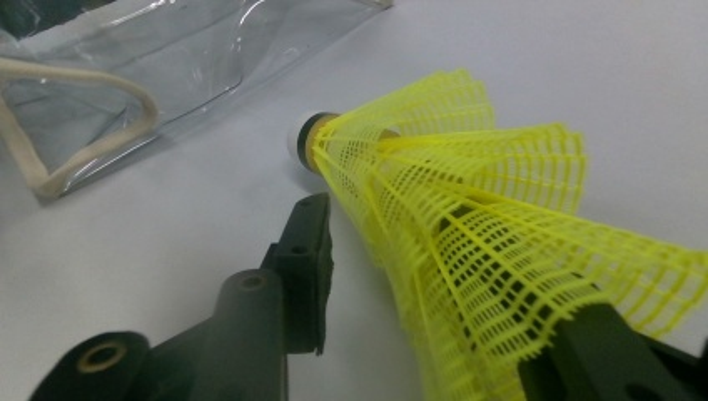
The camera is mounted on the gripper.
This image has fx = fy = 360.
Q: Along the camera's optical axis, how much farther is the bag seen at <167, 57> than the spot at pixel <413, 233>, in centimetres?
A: About 17.5 centimeters
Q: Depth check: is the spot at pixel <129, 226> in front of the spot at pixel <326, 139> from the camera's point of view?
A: No
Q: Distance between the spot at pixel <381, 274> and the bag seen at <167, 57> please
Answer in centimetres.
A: About 23.3 centimeters
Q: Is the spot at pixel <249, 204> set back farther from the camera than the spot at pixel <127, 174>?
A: No
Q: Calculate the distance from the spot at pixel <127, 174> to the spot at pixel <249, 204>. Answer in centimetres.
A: About 7.6 centimeters
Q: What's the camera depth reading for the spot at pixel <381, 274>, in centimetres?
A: About 12.8 centimeters
